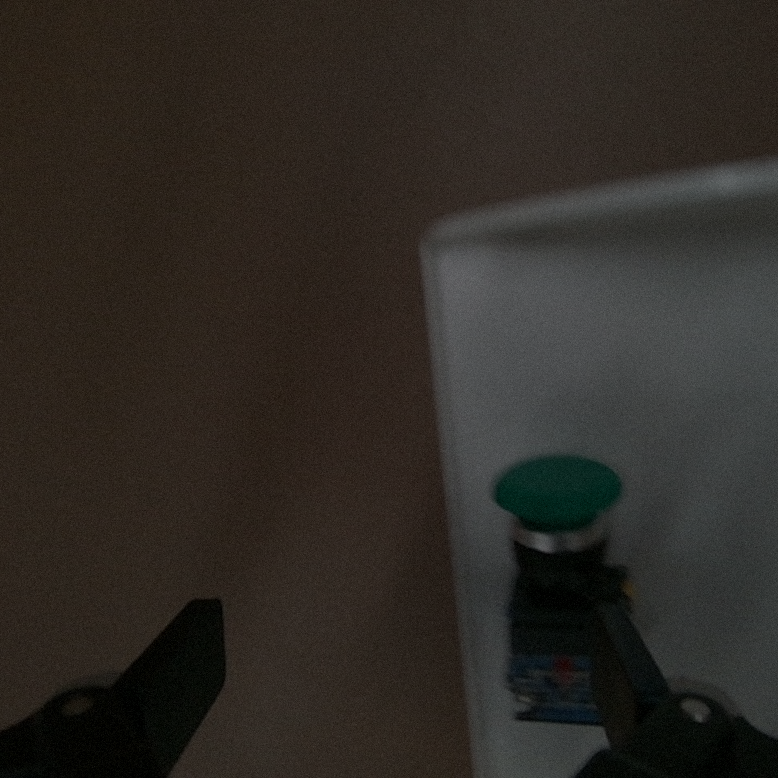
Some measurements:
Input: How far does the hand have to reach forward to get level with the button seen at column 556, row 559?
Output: About 0.6 inches along the axis.
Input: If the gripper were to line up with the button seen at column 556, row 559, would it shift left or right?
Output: Confirmed: right.
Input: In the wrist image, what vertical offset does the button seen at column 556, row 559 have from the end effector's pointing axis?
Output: Move 0.4 inches up.
